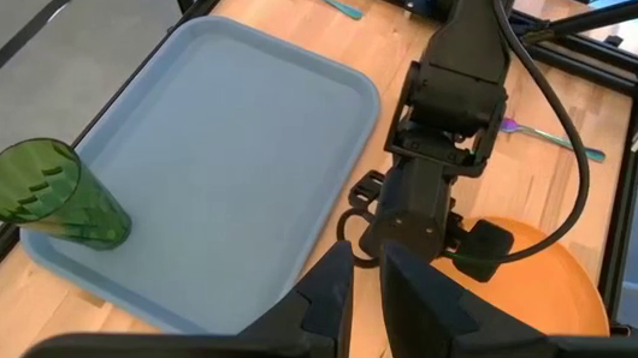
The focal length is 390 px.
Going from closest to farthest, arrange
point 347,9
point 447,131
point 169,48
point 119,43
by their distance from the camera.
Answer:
point 447,131, point 169,48, point 347,9, point 119,43

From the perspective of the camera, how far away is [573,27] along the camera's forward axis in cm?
61.3

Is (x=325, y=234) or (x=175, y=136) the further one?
(x=175, y=136)

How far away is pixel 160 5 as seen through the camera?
1.879 m

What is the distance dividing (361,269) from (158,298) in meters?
0.258

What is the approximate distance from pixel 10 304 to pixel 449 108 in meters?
0.548

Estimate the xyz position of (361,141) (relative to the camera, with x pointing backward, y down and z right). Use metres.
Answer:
(-0.559, -0.054, 0.061)

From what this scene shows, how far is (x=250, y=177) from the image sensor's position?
553 mm

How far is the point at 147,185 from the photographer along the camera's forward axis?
54.2 cm

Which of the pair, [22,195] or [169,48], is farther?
[169,48]

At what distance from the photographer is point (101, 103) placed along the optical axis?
1637mm

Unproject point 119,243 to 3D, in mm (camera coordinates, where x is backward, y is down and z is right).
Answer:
(-501, 83, -256)

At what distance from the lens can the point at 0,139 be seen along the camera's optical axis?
61.10 inches

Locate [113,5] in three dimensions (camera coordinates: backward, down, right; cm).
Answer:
(-186.6, -81.9, -96.7)

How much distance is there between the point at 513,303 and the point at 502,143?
0.243m

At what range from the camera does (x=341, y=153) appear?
574mm

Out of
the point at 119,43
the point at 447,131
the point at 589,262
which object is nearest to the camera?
the point at 447,131

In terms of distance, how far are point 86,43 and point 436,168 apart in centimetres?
194.1

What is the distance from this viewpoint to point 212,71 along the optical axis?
62.7 cm

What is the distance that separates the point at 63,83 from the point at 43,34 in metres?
0.304

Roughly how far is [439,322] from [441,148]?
0.262 m

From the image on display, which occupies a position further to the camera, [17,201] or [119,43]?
[119,43]

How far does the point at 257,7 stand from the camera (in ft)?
2.267
